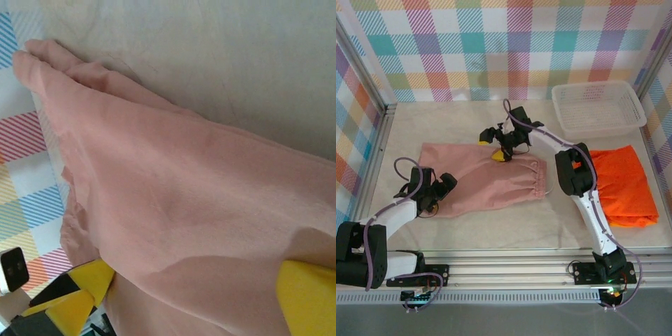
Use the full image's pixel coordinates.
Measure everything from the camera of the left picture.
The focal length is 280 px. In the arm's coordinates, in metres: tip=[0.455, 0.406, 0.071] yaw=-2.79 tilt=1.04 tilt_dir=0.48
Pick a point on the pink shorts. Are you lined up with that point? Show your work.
Pink shorts: at (192, 199)
Spot straight below the gripper: (222, 232)
Error right in the picture ≈ -0.017 m
Error up in the picture ≈ 0.006 m
Picture right, in the arm's axes = (cos(yaw), sin(yaw)) = (cos(-2.79), sin(-2.79)) = (-0.939, -0.344)
Picture up, in the arm's axes = (-sin(yaw), cos(yaw)) = (0.344, -0.939)
Move = error right · picture right + error up · picture up = -0.017 · (-0.939, -0.344) + 0.006 · (0.344, -0.939) = (0.018, 0.000) m
Goal = tip + move = (0.455, 0.406) + (0.018, 0.000) = (0.473, 0.406) m
Length of the move = √(0.018² + 0.000²) = 0.018 m
Lined up (within 0.02 m)? 0.018 < 0.02, so yes
